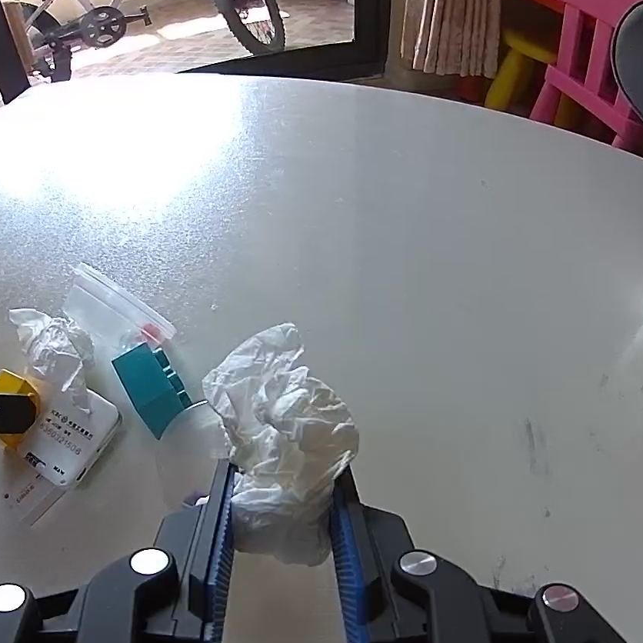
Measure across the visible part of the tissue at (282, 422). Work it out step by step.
Physical size ≈ 6.3 cm
Edge pixels: (264, 330), (311, 564)
Size in the image = √((311 - 264)² + (564 - 330)²) = 239 px
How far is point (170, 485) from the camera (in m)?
0.205
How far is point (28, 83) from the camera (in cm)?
104.8
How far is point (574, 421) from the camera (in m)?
0.203
